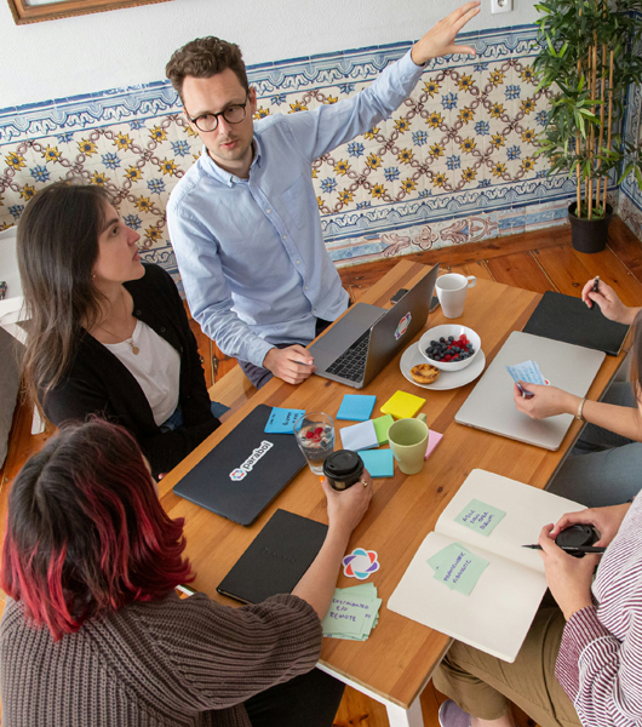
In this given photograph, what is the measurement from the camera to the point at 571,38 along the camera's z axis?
2592 mm

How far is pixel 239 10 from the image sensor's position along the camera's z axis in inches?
104

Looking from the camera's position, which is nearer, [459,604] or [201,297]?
[459,604]

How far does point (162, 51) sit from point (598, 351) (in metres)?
2.26

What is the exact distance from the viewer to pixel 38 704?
90 centimetres

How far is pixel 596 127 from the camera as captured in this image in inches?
118

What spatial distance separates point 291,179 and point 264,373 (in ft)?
2.08

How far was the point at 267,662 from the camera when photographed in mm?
997

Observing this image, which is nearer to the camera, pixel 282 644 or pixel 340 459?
pixel 282 644

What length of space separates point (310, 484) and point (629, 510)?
608 millimetres

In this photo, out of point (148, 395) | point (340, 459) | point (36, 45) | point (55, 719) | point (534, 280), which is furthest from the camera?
point (534, 280)

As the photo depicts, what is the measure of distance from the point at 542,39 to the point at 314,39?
3.56 ft

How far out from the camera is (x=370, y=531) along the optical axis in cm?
118

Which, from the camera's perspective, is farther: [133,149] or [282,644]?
[133,149]

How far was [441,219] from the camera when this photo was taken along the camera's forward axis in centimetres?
337

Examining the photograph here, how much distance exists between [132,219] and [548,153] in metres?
2.07

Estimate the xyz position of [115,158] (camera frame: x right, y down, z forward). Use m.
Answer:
(-0.97, -0.97, 2.90)

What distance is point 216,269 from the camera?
6.16 feet

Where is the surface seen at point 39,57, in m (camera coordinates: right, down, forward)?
(-1.21, -1.31, 2.63)

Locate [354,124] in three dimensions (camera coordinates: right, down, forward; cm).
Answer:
(11, -81, 207)

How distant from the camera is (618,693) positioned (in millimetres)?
930

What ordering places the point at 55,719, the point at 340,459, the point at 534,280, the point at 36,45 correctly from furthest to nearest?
the point at 534,280, the point at 36,45, the point at 340,459, the point at 55,719

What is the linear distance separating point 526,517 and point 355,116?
1.47 meters
